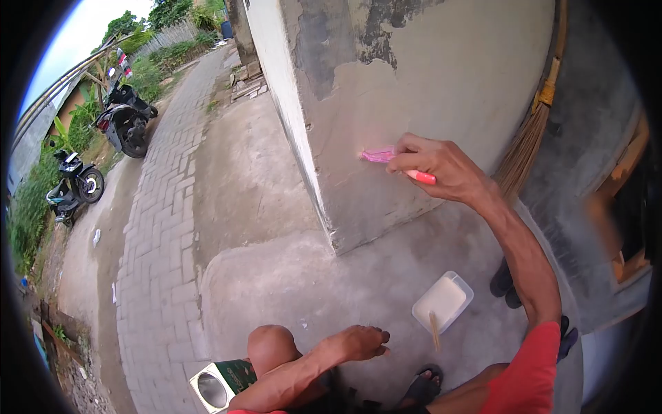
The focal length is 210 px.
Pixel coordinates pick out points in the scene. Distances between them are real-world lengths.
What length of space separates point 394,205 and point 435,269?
312 millimetres

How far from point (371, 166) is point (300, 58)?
26.9 cm

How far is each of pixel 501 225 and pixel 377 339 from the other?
0.892ft

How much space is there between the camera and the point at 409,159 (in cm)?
25.4

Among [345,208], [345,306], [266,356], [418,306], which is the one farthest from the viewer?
[345,306]

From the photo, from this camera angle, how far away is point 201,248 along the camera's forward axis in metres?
0.99

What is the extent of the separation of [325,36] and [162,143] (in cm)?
255.8

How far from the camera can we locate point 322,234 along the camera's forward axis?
909mm

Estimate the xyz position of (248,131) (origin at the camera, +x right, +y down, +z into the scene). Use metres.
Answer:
(-0.649, -0.598, 1.441)

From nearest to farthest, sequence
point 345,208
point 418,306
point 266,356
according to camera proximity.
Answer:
point 266,356, point 345,208, point 418,306

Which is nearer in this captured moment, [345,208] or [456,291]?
[345,208]

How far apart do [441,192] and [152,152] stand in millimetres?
2717

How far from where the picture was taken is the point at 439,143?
0.23 m

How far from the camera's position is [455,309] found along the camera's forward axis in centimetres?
58.0

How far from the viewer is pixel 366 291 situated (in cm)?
70.8

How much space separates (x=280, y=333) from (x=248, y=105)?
2.00 meters

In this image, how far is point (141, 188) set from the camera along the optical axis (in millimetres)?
1405

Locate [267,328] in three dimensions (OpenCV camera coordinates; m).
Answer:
(-0.127, 0.224, 0.346)

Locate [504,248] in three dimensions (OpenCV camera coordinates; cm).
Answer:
(23.0, 5.1, 21.7)

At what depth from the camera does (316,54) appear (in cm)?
21.1

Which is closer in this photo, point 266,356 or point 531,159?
point 266,356

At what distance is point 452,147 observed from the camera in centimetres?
23.7
